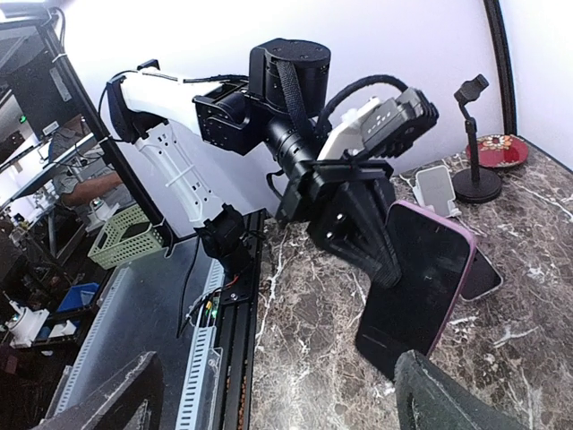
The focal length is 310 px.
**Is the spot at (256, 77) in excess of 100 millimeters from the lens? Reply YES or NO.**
YES

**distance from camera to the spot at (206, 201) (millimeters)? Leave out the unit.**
534

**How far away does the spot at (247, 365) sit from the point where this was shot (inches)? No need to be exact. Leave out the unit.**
17

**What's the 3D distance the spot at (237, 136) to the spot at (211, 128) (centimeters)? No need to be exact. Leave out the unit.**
4

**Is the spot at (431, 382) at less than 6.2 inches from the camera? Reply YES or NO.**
YES

